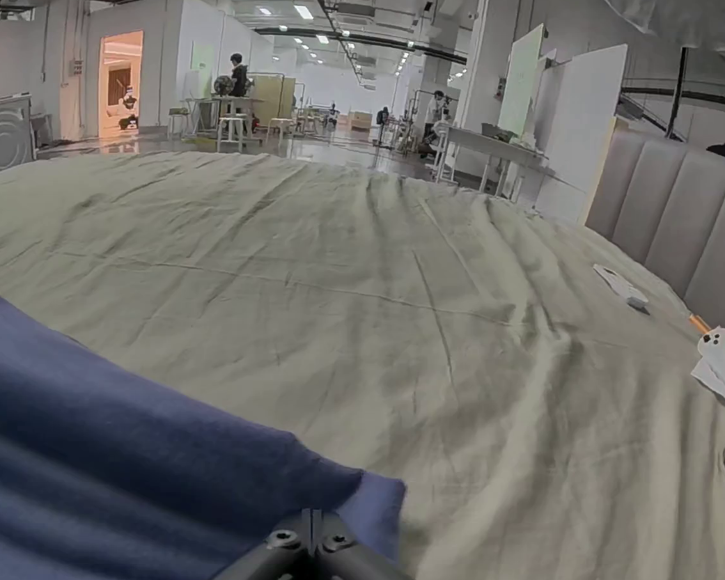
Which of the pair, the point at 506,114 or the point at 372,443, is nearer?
the point at 372,443

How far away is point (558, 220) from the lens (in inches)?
37.76

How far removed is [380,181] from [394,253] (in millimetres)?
436

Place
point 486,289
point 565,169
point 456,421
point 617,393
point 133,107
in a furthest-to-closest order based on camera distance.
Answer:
point 133,107 → point 565,169 → point 486,289 → point 617,393 → point 456,421

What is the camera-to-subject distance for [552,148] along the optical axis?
3.027 meters

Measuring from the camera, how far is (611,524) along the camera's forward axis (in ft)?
0.459

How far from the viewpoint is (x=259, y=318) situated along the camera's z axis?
9.33 inches

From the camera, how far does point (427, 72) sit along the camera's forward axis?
6242 millimetres

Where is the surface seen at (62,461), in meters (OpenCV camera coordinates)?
(-0.125, 0.067, 0.103)

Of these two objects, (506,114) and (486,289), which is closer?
(486,289)

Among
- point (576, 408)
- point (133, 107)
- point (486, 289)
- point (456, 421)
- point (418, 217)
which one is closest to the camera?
point (456, 421)

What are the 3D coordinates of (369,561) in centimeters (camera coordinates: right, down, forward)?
(0.3, 6.0, 6.6)

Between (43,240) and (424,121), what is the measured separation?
714.7 centimetres

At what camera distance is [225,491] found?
116 mm

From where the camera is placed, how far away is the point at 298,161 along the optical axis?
89.1 cm

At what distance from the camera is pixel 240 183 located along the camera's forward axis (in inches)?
23.12

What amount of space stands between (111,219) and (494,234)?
548 mm

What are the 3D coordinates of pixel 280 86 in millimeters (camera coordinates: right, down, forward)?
(-1345, -3806, 5993)

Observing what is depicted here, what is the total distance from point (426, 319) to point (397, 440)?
13.0 centimetres

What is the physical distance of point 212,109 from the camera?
5448 millimetres

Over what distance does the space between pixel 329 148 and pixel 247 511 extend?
19.311 feet

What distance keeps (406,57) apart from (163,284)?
748.9 centimetres

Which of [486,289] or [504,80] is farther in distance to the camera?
[504,80]
